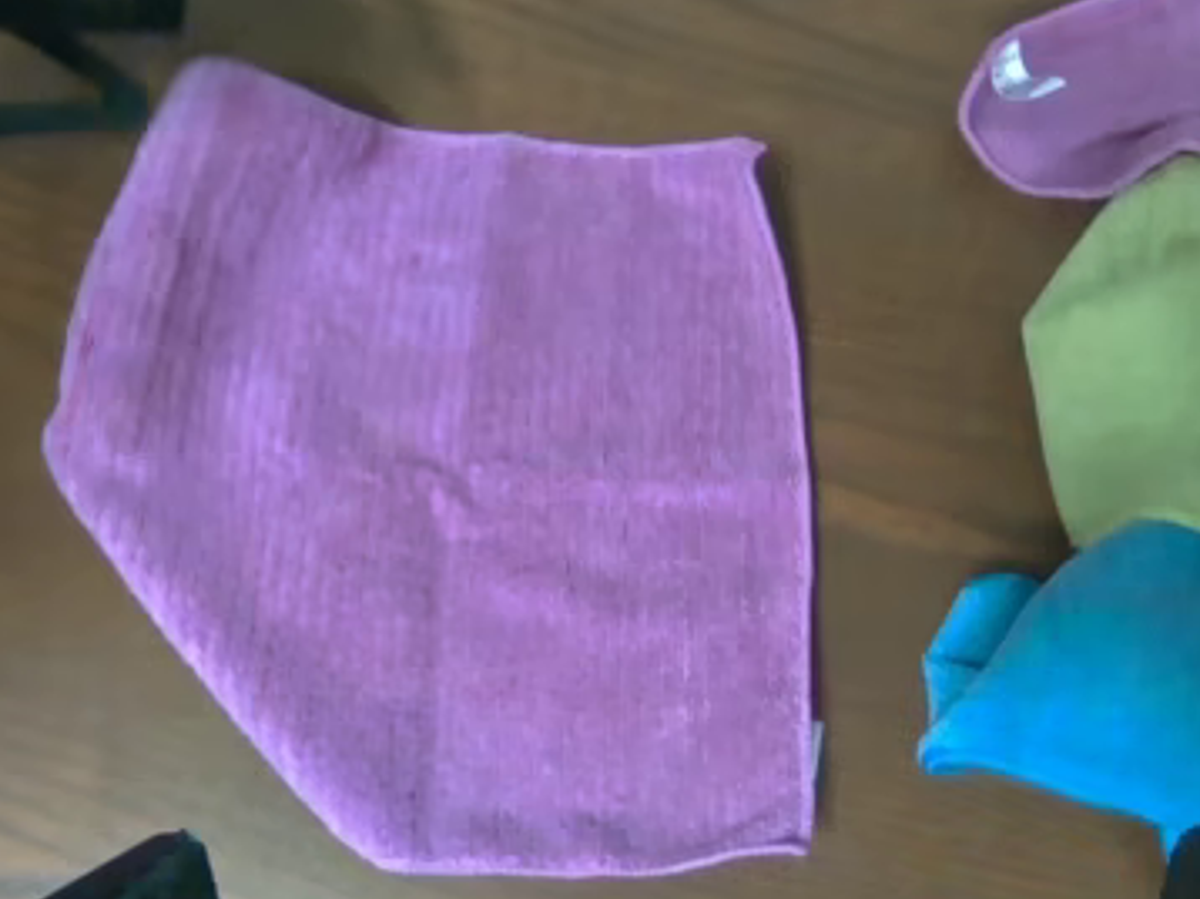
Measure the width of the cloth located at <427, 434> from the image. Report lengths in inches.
11.1 inches.
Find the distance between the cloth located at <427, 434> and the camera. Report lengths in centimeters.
42.5 centimeters.
